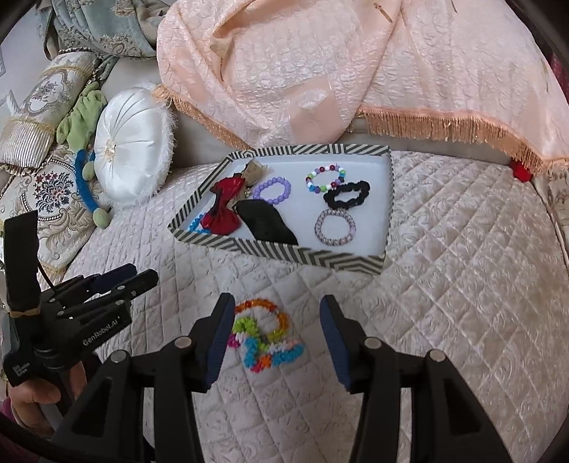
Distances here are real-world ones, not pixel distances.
Straight-line distance, point (269, 321) to point (374, 216): 0.186 m.
The distance from the camera to point (269, 321) is 0.225 m.
Of point (448, 345) and point (437, 215), the lower depth value goes to point (448, 345).
Point (431, 91) lies at roughly 0.263 m from the camera.
